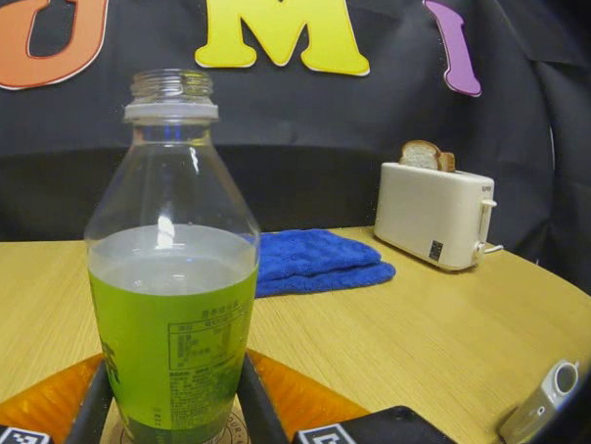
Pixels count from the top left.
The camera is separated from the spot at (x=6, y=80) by three hundred twenty-nine millimetres.
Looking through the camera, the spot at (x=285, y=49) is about four hundred seventy-two millimetres away.
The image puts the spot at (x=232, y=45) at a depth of four hundred forty-two millimetres.
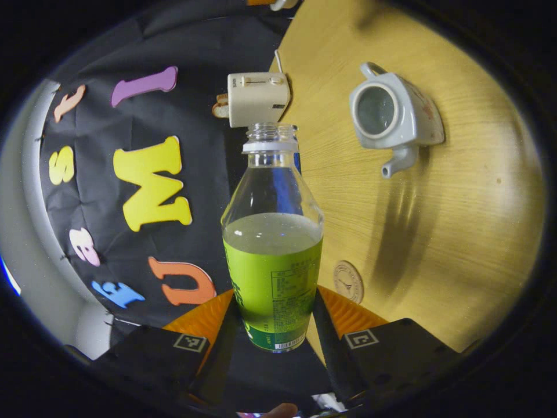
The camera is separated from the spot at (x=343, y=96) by two hundred five millimetres.
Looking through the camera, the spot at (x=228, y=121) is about five hundred twenty-eight millimetres away.
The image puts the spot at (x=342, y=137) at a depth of two hundred thirty-nine millimetres.
